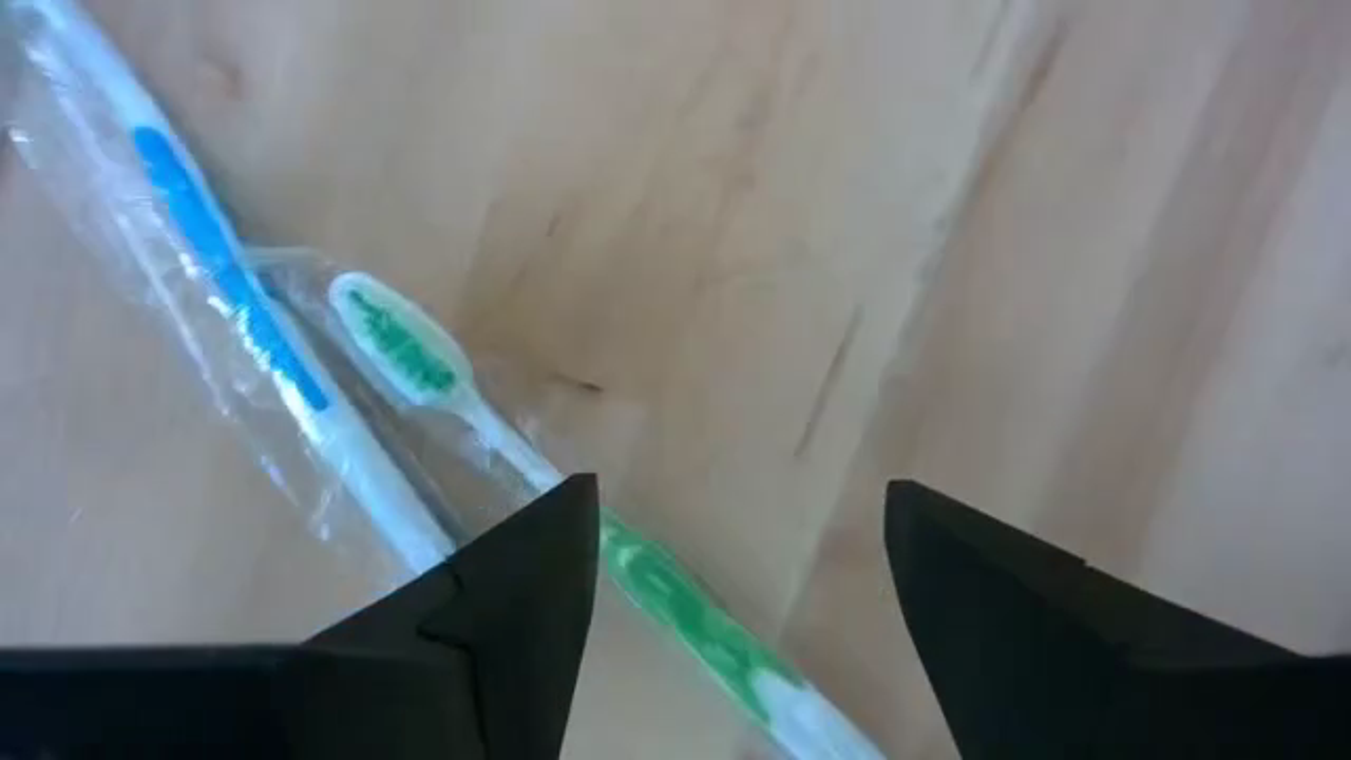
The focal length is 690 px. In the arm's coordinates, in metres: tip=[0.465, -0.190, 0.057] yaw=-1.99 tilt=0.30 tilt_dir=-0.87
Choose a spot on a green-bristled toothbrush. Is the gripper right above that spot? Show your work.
Green-bristled toothbrush: pixel (446, 391)
Where the gripper would land: (704, 459)
Offset right in the image ≈ -0.054 m
Offset up in the image ≈ 0.015 m
Image right, in the arm's axes = (cos(yaw), sin(yaw)) = (cos(-1.99), sin(-1.99)) = (-0.407, -0.913)
Image up, in the arm's axes = (-sin(yaw), cos(yaw)) = (0.913, -0.407)
Move = offset right * image right + offset up * image up = -0.054 * (-0.407, -0.913) + 0.015 * (0.913, -0.407) = (0.036, 0.043) m
Target = tip + move = (0.465, -0.190) + (0.036, 0.043) = (0.501, -0.147) m
Length of the move = sqrt(0.036^2 + 0.043^2) = 0.056 m
Lined up (within 0.02 m)? 0.056 >= 0.02, so no
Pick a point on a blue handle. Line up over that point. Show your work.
Blue handle: pixel (201, 220)
Where the gripper would land: (704, 459)
Offset right in the image ≈ -0.096 m
Offset up in the image ≈ 0.048 m
Image right, in the arm's axes = (cos(yaw), sin(yaw)) = (cos(-1.99), sin(-1.99)) = (-0.407, -0.913)
Image up, in the arm's axes = (-sin(yaw), cos(yaw)) = (0.913, -0.407)
Move = offset right * image right + offset up * image up = -0.096 * (-0.407, -0.913) + 0.048 * (0.913, -0.407) = (0.083, 0.068) m
Target = tip + move = (0.465, -0.190) + (0.083, 0.068) = (0.548, -0.122) m
Length of the move = sqrt(0.083^2 + 0.068^2) = 0.107 m
Lined up already (within 0.02 m)? 0.107 >= 0.02, so no
